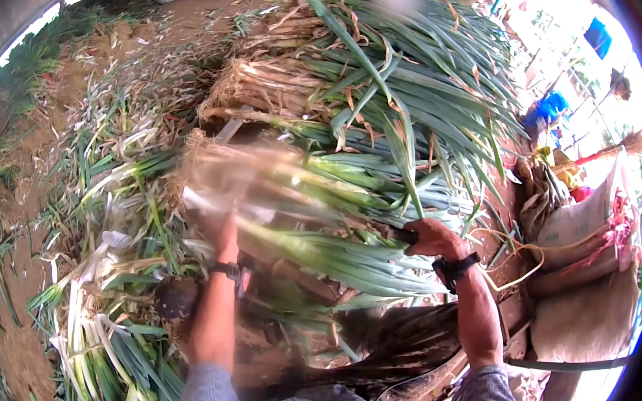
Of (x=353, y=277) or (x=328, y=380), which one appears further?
(x=353, y=277)

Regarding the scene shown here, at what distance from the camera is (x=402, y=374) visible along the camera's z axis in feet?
1.200

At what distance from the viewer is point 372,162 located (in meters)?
0.626

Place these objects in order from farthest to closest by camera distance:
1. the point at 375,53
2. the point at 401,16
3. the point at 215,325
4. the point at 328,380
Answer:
the point at 375,53 → the point at 401,16 → the point at 328,380 → the point at 215,325

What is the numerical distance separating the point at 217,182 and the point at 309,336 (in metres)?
0.588

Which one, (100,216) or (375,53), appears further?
(100,216)

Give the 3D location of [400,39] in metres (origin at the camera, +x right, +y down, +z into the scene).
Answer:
(0.228, -0.434, 0.523)

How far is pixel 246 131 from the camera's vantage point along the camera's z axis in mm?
1124

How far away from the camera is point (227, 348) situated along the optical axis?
0.327m

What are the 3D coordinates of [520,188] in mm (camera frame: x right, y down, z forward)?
(1220, -72, 1086)

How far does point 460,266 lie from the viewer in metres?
0.382

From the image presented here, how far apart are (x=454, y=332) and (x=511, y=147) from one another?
1460mm

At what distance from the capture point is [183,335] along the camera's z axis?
13.35 inches

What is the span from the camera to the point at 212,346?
30.7 centimetres

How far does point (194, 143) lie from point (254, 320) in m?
0.563

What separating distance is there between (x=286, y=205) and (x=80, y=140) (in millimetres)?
1318

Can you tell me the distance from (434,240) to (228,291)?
399mm

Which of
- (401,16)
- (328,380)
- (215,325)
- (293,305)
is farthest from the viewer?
(293,305)

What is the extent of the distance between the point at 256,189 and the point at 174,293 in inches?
13.68

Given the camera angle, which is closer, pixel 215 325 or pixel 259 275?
pixel 215 325

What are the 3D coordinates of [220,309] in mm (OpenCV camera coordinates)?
(-176, 198, 374)

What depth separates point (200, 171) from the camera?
60.9 centimetres

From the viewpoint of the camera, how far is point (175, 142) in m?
0.905
